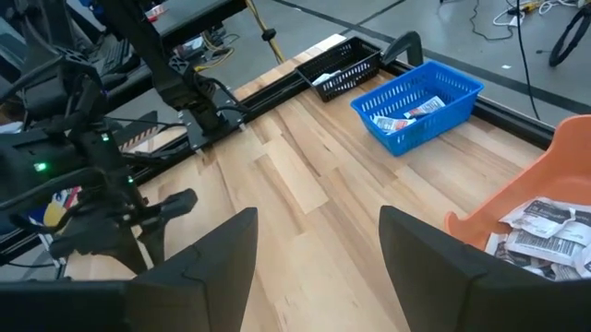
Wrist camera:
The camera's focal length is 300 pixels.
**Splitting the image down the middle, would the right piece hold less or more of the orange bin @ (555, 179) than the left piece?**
more

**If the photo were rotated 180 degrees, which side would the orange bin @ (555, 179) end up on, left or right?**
left

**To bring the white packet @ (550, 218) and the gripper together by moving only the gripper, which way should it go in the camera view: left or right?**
right

